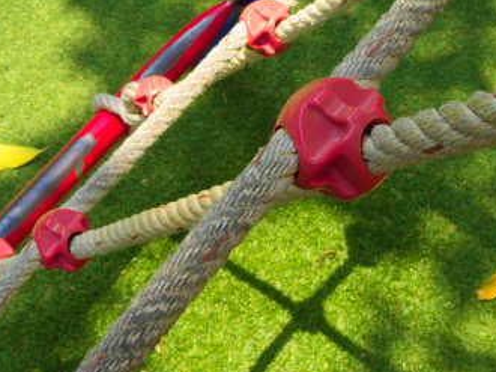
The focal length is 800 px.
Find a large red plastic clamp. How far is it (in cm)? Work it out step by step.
Location: (332, 136)
Edges: (328, 79), (338, 199)
Span in pixels = sqrt((338 - 328)**2 + (199 - 79)**2) = 120 px
Real span ~ 6.2 cm
Distance from the camera = focal length * real span / span in pixels = 800 * 6.2 / 120 = 41.3 cm
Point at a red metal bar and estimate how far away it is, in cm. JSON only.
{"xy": [8, 231], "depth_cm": 66.8}
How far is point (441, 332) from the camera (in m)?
0.80
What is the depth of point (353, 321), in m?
0.80
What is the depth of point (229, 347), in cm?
78.5
